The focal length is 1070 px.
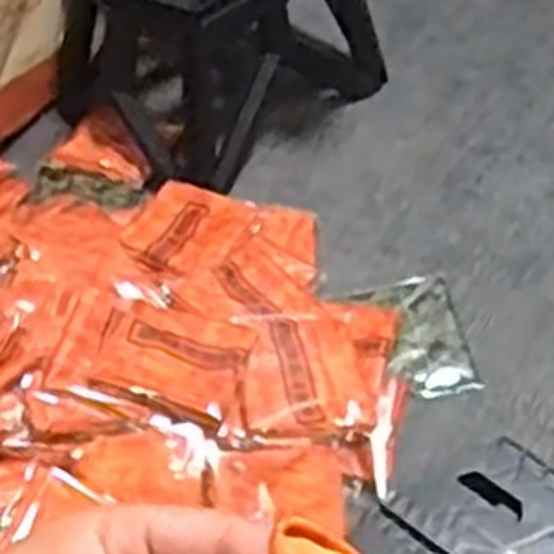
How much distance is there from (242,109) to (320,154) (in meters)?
0.116

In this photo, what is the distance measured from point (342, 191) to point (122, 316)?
35.2 centimetres

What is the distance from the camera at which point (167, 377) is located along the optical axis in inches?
36.91

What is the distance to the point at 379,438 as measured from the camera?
98.7 cm

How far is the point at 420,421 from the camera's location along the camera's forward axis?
100.8cm

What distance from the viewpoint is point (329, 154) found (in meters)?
1.284

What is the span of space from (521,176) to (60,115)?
0.561 m

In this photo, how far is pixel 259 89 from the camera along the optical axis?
121.4 cm

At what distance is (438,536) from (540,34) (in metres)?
0.901

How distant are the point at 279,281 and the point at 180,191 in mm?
180

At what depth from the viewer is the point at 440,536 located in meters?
0.700

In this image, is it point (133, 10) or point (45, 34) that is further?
point (45, 34)

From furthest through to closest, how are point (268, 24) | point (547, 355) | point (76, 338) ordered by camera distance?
point (268, 24) → point (547, 355) → point (76, 338)

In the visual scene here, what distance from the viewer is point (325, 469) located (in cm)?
93.8

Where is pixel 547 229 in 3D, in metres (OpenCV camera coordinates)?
(0.295, -0.051, 1.189)

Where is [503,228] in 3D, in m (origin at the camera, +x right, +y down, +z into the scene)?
(0.248, -0.054, 1.195)

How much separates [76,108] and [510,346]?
1.952 ft

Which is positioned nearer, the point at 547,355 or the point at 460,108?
the point at 547,355

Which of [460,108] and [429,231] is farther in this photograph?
[460,108]

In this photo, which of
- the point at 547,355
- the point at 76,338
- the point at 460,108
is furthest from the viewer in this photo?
the point at 460,108

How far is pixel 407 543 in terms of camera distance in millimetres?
698

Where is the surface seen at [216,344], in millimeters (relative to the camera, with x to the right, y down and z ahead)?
(-55, 62, 985)

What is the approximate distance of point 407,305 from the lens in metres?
1.099
